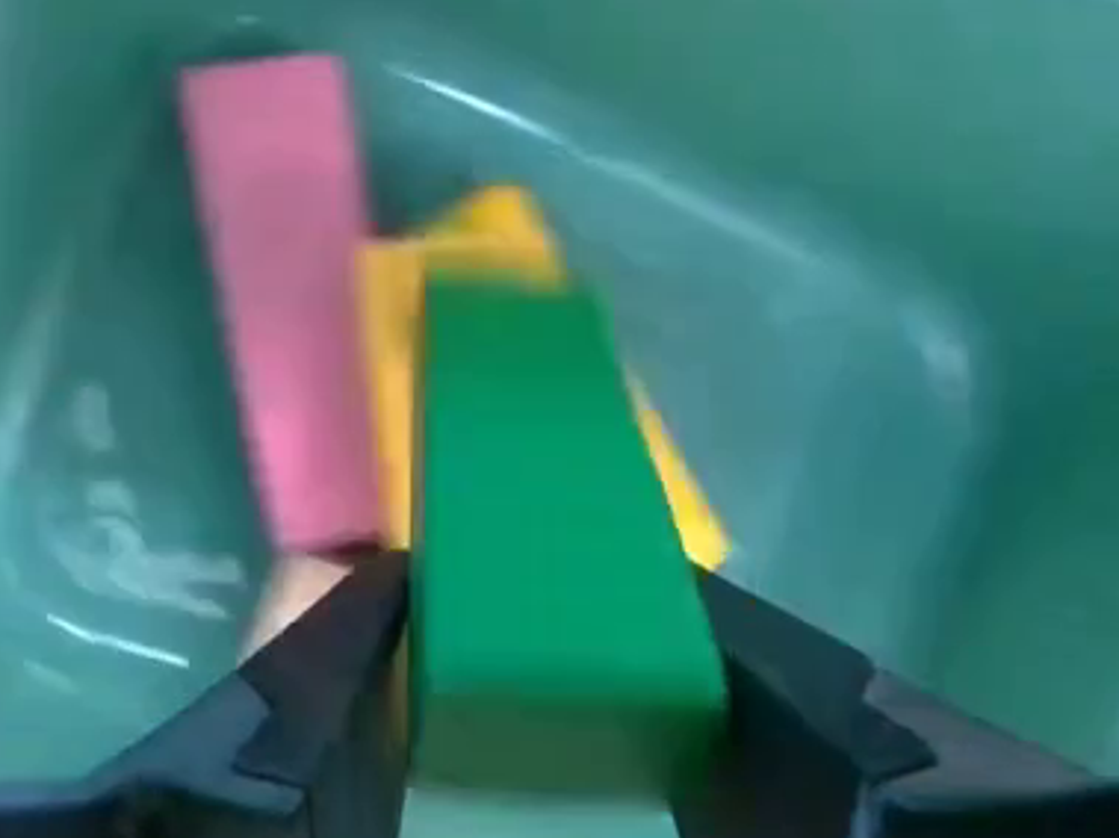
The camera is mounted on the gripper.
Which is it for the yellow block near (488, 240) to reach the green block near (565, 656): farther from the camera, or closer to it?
closer

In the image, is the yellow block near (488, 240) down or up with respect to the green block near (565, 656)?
up

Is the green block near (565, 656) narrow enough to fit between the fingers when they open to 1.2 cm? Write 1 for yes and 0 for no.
0

